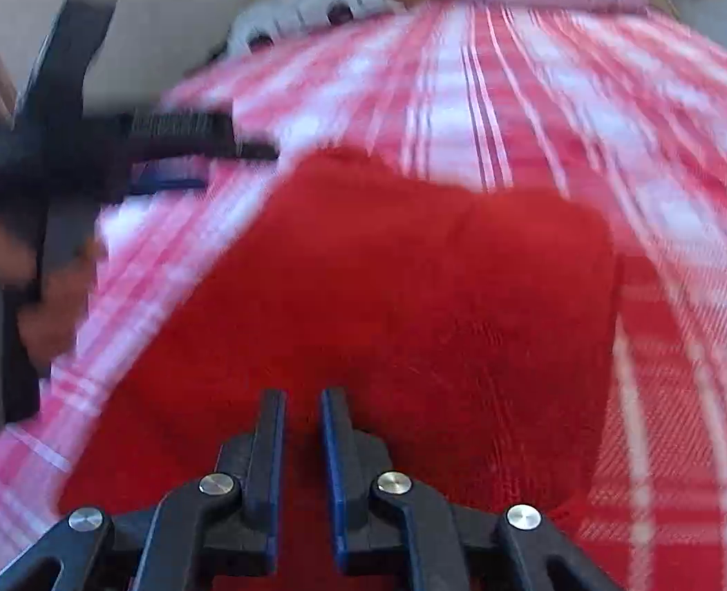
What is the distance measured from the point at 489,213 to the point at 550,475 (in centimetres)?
11.4

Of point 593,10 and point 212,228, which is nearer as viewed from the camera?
point 212,228

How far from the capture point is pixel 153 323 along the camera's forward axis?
251mm

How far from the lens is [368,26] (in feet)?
3.239

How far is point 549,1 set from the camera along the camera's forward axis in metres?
0.861

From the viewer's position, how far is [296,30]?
3.707 feet

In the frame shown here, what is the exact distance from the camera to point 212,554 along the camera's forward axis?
0.061 meters

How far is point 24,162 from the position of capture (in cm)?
11.4

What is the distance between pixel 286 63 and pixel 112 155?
2.579 feet

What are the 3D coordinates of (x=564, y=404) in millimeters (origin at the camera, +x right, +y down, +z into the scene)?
(73, 38, 137)

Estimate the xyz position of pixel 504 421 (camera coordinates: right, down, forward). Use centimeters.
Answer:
(4.8, 4.2, 13.3)

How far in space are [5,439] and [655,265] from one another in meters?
0.401

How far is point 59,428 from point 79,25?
219 millimetres

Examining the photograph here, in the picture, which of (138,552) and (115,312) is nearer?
(138,552)

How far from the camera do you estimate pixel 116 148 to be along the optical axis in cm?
13.6

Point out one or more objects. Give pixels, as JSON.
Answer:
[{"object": "folded red knitted garment", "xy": [397, 298]}]

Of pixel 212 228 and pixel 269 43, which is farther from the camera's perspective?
pixel 269 43

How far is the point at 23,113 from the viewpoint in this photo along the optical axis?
4.61 inches
